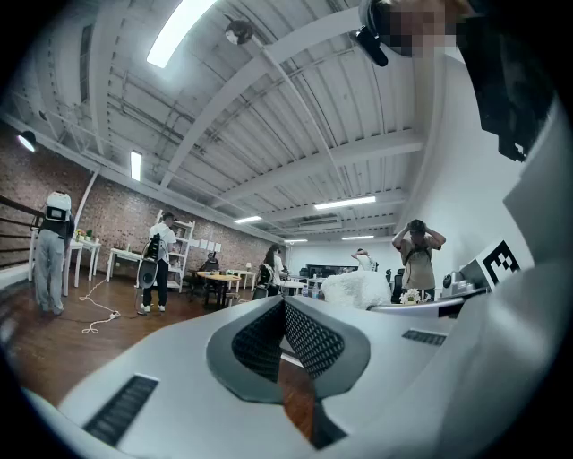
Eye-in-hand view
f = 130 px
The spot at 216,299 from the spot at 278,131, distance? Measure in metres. 3.974
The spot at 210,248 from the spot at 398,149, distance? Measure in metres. 5.327
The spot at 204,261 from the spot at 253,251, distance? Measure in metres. 2.247
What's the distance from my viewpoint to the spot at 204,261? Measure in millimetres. 3983
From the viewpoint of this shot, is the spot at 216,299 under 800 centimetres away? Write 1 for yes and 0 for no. 1
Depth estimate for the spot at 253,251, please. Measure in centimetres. 585.1
